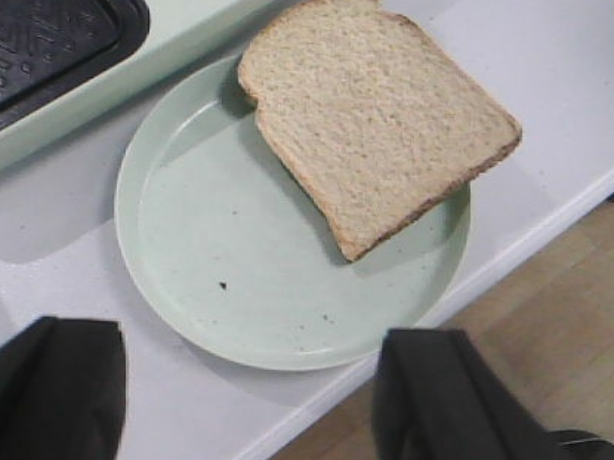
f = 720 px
Need the camera-distance difference: the surface at (x=58, y=73) minus the surface at (x=99, y=330).
Answer: The difference in camera distance, the surface at (x=58, y=73) minus the surface at (x=99, y=330), is 0.249m.
Estimate how far from the lens the surface at (x=33, y=178) is.
Answer: The z-distance from the camera to the surface at (x=33, y=178) is 0.396m.
What distance separates the surface at (x=364, y=56) from the camera?
Answer: The surface at (x=364, y=56) appears at a camera distance of 0.396m.
